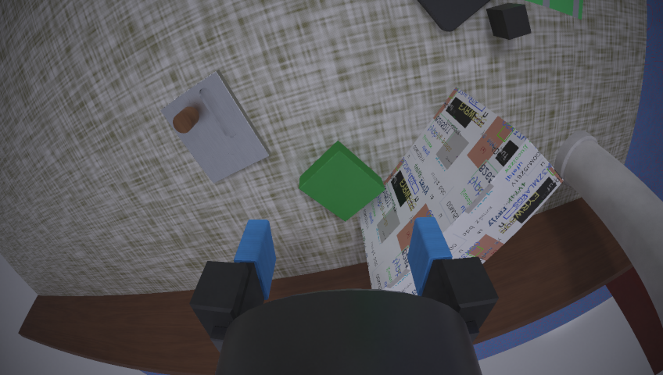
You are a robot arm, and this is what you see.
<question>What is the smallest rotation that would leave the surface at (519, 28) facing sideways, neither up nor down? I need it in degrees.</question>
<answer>90 deg</answer>
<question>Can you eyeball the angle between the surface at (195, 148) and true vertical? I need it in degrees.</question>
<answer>90 deg</answer>
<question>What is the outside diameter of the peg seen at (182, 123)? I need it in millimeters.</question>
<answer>22 mm</answer>
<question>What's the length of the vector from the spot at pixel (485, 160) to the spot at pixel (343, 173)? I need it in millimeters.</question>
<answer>148 mm</answer>
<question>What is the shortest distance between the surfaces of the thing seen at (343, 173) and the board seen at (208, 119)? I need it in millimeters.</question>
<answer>45 mm</answer>
